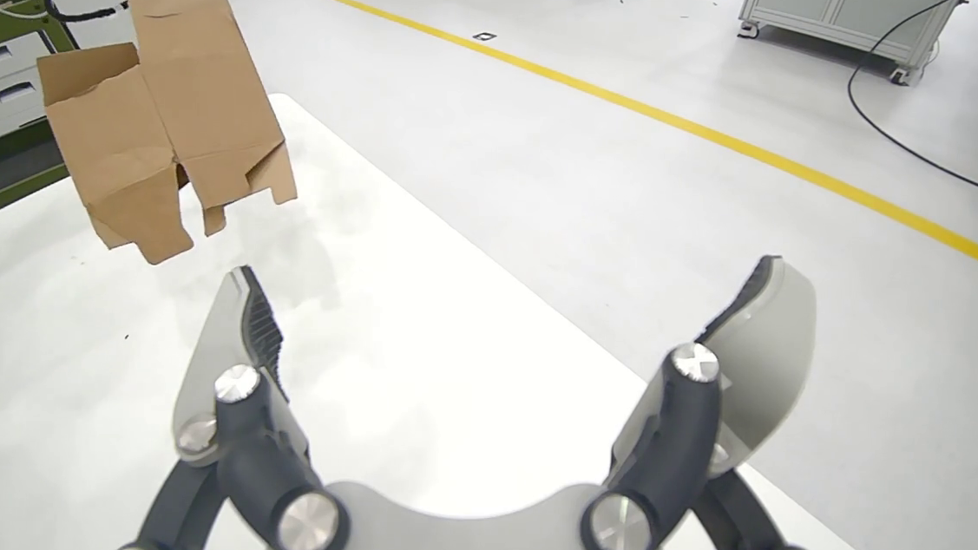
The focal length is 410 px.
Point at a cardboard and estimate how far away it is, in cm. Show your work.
Location: (180, 109)
Edges: (63, 159), (259, 78)
Span in pixels = sqrt((259 - 63)**2 + (159 - 78)**2) = 212 px
True span ~ 15.7 cm
Depth = focal length * true span / span in pixels = 410 * 15.7 / 212 = 30.4 cm
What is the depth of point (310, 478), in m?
0.066
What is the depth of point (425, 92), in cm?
185.1
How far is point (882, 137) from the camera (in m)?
1.705
